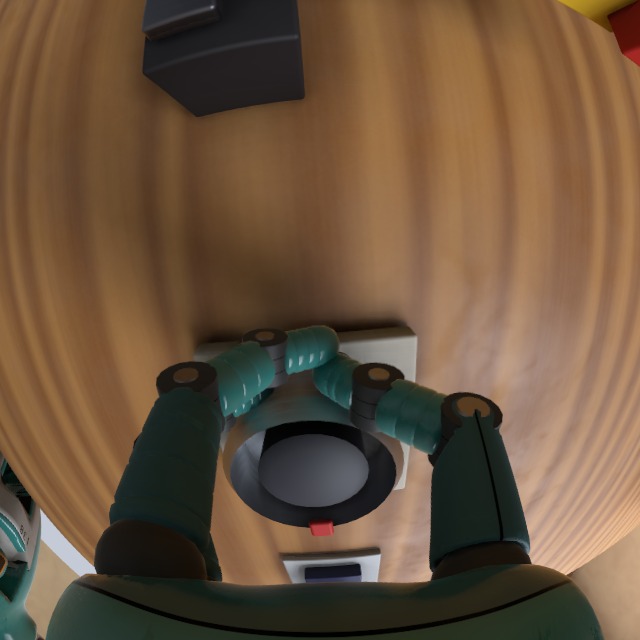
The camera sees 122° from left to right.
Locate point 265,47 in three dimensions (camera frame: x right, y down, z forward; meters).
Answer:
(-0.017, -0.086, 0.066)

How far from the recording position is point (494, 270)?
14.2cm

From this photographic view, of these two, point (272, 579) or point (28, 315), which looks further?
point (272, 579)

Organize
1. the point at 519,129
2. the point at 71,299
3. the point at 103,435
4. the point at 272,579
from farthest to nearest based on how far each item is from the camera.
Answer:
the point at 272,579
the point at 103,435
the point at 71,299
the point at 519,129

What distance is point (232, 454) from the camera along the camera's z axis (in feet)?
0.384

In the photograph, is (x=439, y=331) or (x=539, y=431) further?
(x=539, y=431)

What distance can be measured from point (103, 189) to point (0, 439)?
0.336 metres

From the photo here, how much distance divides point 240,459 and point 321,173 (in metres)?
0.146

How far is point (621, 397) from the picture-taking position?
17.8 cm

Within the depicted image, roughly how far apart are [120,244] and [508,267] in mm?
210

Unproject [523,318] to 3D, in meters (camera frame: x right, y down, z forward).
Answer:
(0.120, -0.001, 0.151)

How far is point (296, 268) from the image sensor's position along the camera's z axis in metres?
0.141

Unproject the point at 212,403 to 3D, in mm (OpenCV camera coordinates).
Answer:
(-27, 21, 70)

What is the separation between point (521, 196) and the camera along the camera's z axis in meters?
0.129

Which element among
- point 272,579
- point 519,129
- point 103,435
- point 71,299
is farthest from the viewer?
point 272,579

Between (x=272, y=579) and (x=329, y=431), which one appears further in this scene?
(x=272, y=579)

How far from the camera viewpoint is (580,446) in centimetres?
19.2

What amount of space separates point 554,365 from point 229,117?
0.802 ft

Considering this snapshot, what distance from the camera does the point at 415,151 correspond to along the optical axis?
0.405ft

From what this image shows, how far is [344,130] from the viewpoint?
0.395 ft

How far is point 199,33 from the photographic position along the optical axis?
2.36 inches

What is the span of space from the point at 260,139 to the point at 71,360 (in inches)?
7.18

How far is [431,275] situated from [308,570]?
26.9cm
